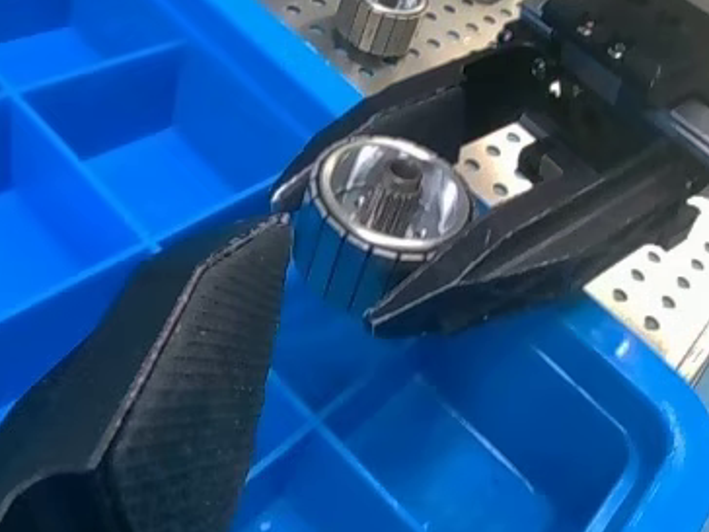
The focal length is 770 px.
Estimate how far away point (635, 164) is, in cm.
16.6
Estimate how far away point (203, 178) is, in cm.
23.2
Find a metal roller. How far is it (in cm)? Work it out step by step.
Pixel: (382, 201)
Opposite edges: (301, 271), (434, 154)
Apparent size = sqrt((434 - 301)^2 + (271 - 154)^2) = 177 px
True size: about 3.7 cm
Depth = focal length * true size / apparent size = 770 * 3.7 / 177 = 16.1 cm
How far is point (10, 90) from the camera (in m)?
0.189
